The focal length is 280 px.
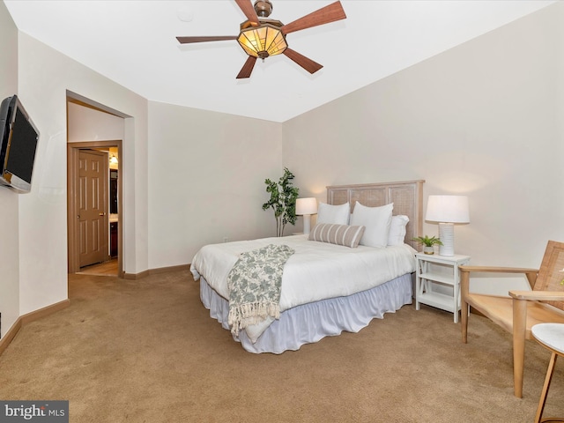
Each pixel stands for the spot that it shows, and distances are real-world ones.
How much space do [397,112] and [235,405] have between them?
12.5 feet

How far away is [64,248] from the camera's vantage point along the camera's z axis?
11.2 ft

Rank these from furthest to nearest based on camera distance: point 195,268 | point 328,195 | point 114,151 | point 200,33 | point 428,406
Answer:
1. point 114,151
2. point 328,195
3. point 195,268
4. point 200,33
5. point 428,406

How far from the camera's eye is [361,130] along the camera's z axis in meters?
4.36

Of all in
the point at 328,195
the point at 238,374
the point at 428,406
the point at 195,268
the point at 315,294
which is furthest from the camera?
the point at 328,195

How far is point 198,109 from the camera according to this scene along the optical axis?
5.17 m

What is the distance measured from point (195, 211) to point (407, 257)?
143 inches

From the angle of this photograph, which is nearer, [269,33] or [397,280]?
[269,33]

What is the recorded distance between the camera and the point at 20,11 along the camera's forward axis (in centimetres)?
260

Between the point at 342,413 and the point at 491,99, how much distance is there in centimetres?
331

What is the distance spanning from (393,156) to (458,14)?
167 cm

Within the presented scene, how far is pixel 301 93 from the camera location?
15.4 ft

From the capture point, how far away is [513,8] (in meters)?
2.66

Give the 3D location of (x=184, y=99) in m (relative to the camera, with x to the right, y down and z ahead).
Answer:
(-1.65, -1.90, 4.78)

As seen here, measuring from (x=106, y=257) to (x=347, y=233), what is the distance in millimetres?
5080

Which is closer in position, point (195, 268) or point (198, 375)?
point (198, 375)

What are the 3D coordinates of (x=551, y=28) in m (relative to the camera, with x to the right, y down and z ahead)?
(2.47, -1.67, 2.59)

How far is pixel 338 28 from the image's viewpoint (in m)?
2.94

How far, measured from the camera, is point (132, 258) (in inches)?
179

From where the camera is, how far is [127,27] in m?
2.87

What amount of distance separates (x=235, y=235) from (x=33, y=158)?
3.45 m

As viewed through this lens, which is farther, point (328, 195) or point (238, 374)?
point (328, 195)

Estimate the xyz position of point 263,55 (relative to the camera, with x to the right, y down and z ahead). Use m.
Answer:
(-0.15, -1.28, 2.31)
